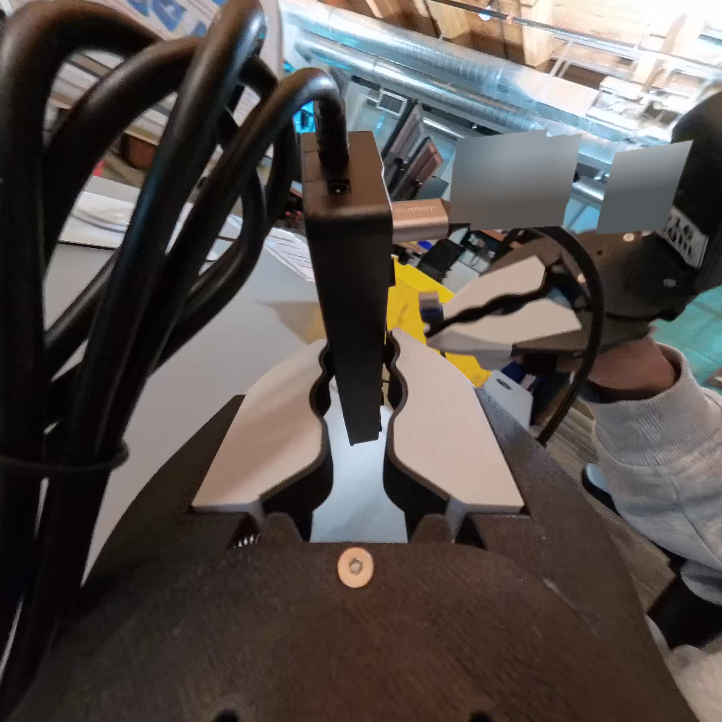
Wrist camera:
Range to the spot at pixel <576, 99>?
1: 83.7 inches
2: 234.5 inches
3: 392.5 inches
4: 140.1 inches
4
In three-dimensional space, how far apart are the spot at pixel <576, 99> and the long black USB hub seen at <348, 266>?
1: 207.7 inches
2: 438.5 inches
1
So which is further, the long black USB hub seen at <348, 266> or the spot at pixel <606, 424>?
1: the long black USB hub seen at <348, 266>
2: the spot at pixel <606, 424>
2
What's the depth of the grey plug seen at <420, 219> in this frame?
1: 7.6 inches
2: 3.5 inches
2
